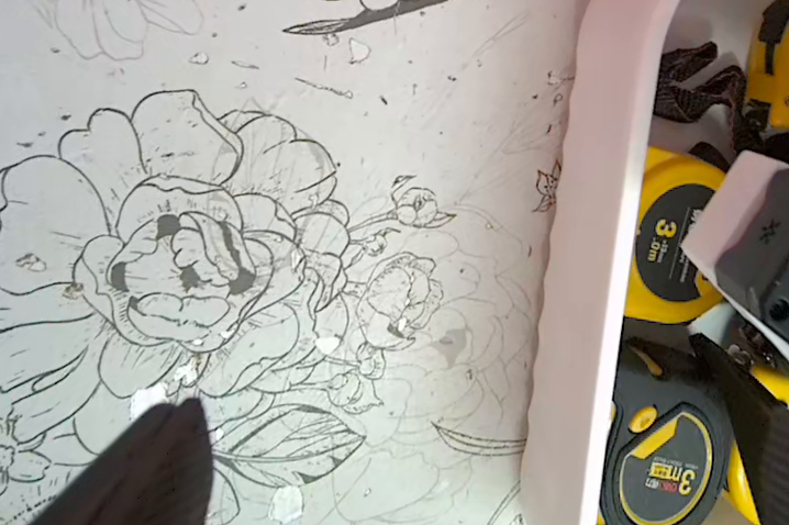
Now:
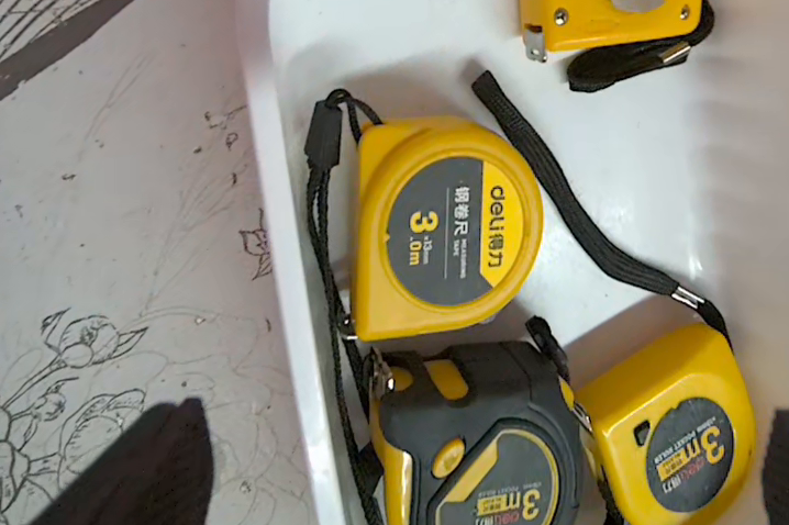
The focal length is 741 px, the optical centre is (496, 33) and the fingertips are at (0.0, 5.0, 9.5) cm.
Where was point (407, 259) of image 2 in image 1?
[648, 254]
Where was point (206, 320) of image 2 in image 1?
[493, 227]
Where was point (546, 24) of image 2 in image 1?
[773, 103]
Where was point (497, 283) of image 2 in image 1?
[703, 295]
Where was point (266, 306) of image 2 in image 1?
[534, 237]
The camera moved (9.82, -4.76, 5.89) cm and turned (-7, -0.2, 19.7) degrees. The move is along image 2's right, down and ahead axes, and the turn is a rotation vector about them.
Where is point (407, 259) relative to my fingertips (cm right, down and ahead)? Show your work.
Same point in image 1: (648, 254)
Lens distortion: small
With the camera's turn undone = (648, 254) rotated by (7, 0.2, -19.7) degrees = (696, 98)
Disparity in x = 696 − 407 = 289 px
Pixels from centre = 696 − 496 = 200 px
Depth = (focal length × move right − pixels from centre × move ahead) / disparity = (741 × 9.82 − 200 × 5.89) / 289 = (7276.62 − 1178) / 289 = 6098.62 / 289 = 21.1 cm
Right of the camera ≈ -2.5 cm
Down from the camera ≈ 6.0 cm
From the fingertips = (right, down, depth) − fingertips = (-2.5, 6.0, 21.1) − (0.0, 5.0, 9.5) = (-2.5, 1.0, 11.6) cm
Is that point where the fingertips would close? no
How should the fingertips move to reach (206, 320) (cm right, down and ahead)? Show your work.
Same point in image 1: (493, 227)
Lens distortion: small
With the camera's turn undone = (493, 227) rotated by (7, 0.2, -19.7) degrees = (544, 124)
Disparity in x = 544 − 206 = 338 px
Pixels from centre = 544 − 496 = 48 px
Depth = (focal length × move right − pixels from centre × move ahead) / disparity = (741 × 9.82 − 48 × 5.89) / 338 = (7276.62 − 282.72) / 338 = 6993.9 / 338 = 20.7 cm
Right of the camera ≈ -8.1 cm
Down from the camera ≈ 7.5 cm
From the fingertips = (right, down, depth) − fingertips = (-8.1, 7.5, 20.7) − (0.0, 5.0, 9.5) = (-8.1, 2.5, 11.2) cm
Is that point where the fingertips would close? no
